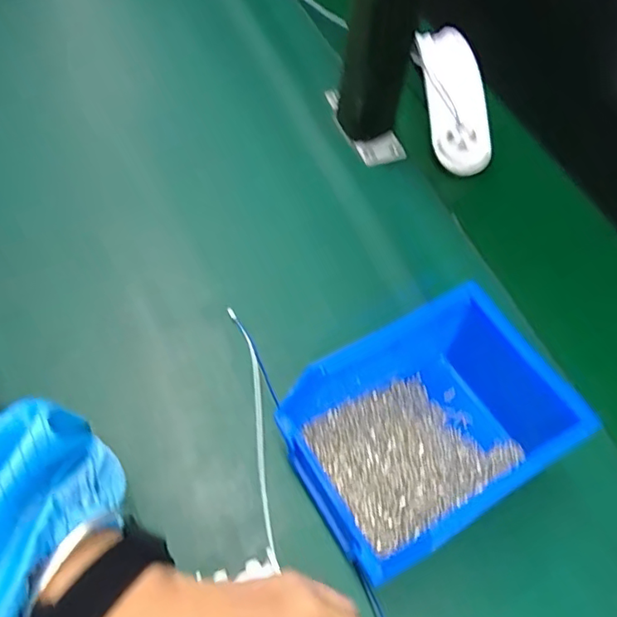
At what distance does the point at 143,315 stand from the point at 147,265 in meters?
0.097

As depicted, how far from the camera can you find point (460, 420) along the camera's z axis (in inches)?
14.20

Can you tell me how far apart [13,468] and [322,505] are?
156mm

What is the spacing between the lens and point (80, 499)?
0.253m

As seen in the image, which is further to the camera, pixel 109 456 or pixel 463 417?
pixel 463 417

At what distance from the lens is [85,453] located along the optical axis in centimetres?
27.1

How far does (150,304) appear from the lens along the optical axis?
3.503 ft

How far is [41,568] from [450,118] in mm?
451

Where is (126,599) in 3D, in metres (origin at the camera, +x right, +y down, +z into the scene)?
(-0.073, 0.117, 0.223)

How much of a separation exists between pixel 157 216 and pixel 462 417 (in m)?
0.792

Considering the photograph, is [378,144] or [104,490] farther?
[378,144]

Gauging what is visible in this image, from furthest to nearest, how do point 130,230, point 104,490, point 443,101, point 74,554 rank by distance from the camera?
1. point 130,230
2. point 443,101
3. point 104,490
4. point 74,554

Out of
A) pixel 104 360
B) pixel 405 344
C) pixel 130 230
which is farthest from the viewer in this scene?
pixel 104 360

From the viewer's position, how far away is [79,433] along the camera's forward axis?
0.271 metres

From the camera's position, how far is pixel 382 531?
307 mm

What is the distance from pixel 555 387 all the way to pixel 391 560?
0.132 meters

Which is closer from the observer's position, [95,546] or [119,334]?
[95,546]

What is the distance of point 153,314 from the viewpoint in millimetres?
1035

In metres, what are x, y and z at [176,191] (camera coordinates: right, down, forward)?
(-0.223, -0.198, 0.941)

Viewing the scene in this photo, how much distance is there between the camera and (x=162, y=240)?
1.016 meters

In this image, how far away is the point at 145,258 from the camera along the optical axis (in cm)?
101.9

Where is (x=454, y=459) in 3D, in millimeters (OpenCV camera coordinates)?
(90, 93, 344)

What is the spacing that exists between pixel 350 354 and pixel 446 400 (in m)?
0.096
